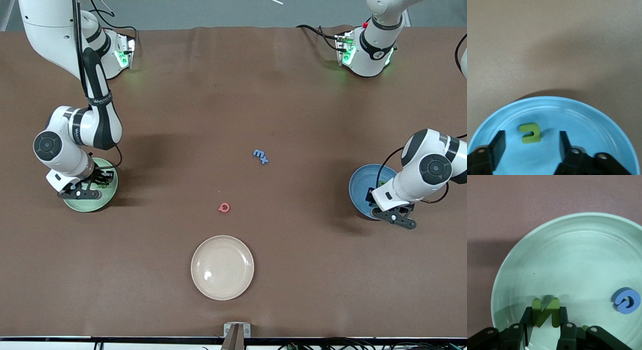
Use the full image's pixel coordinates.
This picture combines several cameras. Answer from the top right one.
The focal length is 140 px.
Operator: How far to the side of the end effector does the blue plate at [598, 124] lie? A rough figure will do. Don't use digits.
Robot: right: eight centimetres
